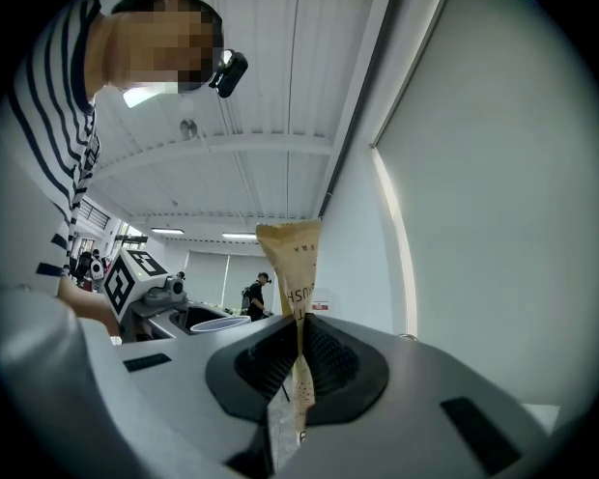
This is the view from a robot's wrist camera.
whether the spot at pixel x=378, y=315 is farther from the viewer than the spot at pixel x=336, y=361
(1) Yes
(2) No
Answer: 1
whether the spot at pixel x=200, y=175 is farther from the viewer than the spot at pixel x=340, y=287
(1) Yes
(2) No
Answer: 1
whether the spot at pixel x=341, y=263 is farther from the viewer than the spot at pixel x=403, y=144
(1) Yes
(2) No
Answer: 1
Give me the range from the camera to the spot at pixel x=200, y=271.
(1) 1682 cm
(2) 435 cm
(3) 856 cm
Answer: 2
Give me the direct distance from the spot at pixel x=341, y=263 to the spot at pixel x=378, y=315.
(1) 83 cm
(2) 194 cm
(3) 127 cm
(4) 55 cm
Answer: 1
